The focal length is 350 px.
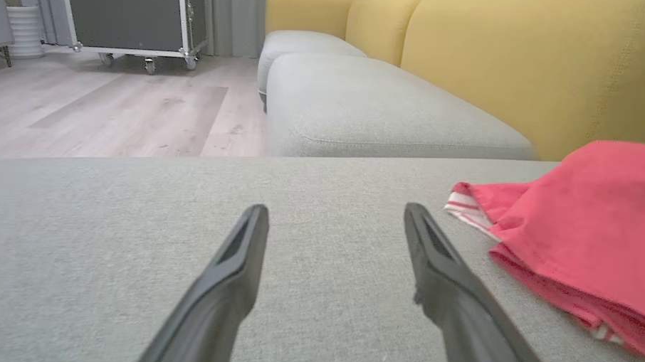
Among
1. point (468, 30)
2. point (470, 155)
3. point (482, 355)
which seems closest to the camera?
point (482, 355)

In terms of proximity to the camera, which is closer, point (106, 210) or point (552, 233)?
point (552, 233)

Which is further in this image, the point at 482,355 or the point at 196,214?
the point at 196,214

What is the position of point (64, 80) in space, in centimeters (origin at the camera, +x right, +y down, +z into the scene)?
(-156.1, -61.3, 211.4)

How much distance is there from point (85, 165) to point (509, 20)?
998 mm

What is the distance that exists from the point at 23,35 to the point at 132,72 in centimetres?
87.9

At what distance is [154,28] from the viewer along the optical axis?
2278 mm

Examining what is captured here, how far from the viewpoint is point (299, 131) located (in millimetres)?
672

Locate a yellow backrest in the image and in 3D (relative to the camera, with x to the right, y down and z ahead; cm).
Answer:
[562,51], at (51.7, -28.1, 72.4)

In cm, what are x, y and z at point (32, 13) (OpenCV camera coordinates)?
(-208.1, -120.8, 247.9)

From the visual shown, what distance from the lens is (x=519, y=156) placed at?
710 millimetres

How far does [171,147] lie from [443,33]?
1.10 metres

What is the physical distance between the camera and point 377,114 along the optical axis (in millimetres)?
713

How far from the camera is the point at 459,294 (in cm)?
7.3

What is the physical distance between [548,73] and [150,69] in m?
2.40

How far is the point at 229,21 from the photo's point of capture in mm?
3322

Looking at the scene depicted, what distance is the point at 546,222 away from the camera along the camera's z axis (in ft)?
0.83

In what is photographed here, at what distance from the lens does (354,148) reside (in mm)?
635

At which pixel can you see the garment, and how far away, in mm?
(597, 237), 245 mm
